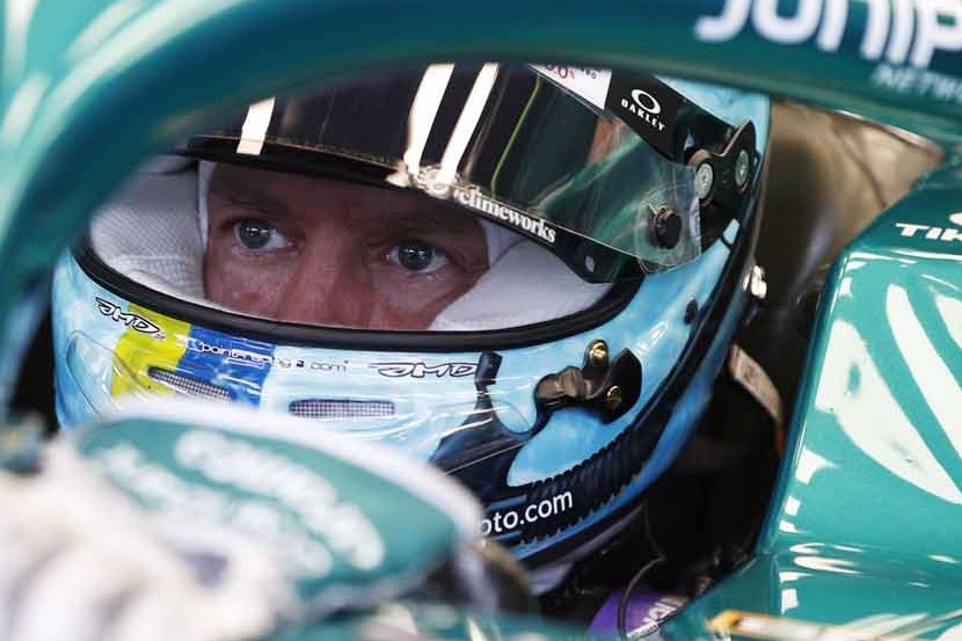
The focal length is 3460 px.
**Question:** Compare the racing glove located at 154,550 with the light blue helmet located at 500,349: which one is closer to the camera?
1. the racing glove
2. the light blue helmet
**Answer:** 1

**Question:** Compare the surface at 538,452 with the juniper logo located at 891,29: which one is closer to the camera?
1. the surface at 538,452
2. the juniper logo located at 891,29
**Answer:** 2

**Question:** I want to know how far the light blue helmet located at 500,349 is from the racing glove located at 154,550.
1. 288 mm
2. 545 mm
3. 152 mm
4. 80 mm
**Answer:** 2

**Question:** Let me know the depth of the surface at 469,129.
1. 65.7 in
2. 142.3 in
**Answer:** 1

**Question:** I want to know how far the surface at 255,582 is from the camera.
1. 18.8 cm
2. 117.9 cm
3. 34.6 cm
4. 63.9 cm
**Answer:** 2

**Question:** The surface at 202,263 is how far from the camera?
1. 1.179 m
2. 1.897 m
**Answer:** 2

